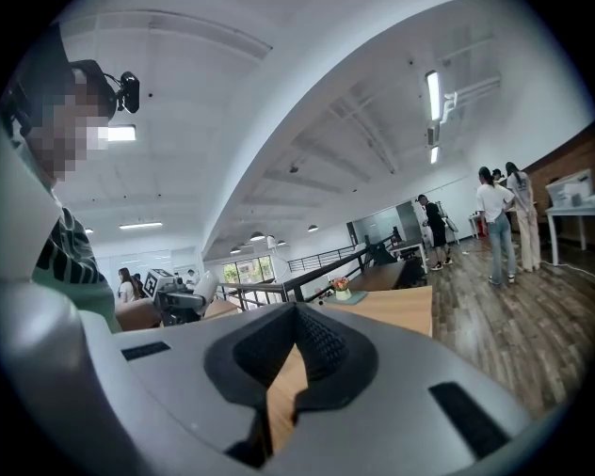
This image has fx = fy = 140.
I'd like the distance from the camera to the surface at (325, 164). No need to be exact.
393 cm

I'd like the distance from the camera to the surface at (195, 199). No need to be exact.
393 cm

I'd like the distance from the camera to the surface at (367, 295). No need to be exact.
104 cm

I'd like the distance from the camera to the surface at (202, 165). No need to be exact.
272 cm

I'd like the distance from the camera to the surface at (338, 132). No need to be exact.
272 cm

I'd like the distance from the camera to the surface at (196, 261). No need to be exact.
439 cm

